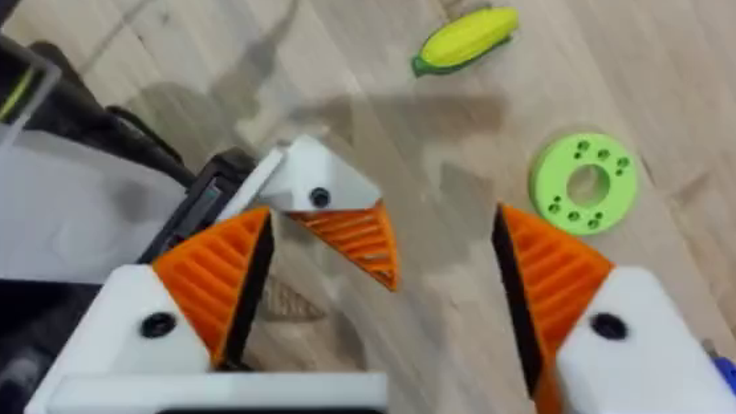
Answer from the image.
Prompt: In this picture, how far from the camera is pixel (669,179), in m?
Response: 0.431 m.

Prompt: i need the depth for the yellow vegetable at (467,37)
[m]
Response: Roughly 0.374 m.

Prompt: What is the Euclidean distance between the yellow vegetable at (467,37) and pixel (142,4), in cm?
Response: It comes to 26.4 cm.

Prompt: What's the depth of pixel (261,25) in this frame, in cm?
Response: 39.8 cm, roughly.

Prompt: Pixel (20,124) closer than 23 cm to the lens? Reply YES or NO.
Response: YES

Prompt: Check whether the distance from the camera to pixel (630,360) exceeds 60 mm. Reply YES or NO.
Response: YES

